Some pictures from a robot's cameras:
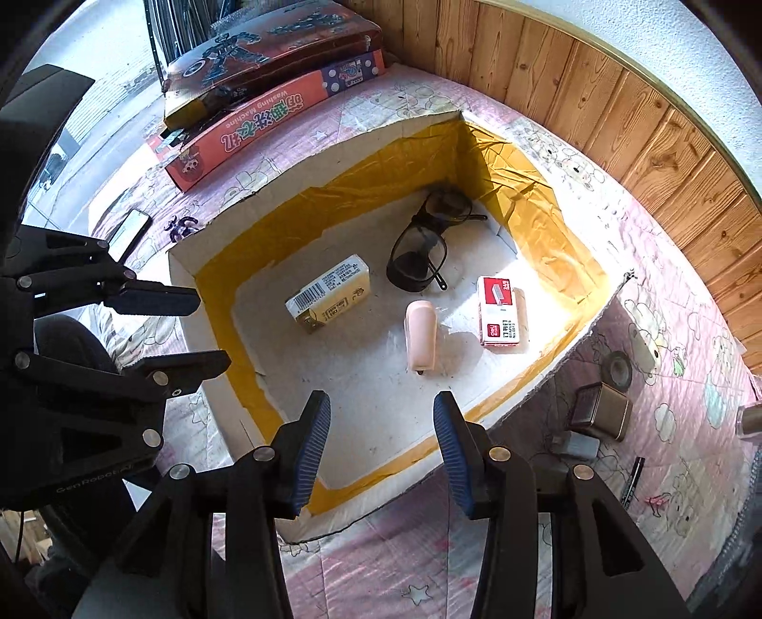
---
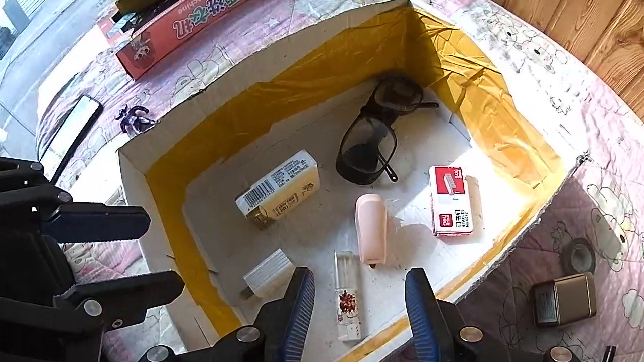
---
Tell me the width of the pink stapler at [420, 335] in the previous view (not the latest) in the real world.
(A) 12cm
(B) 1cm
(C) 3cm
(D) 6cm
C
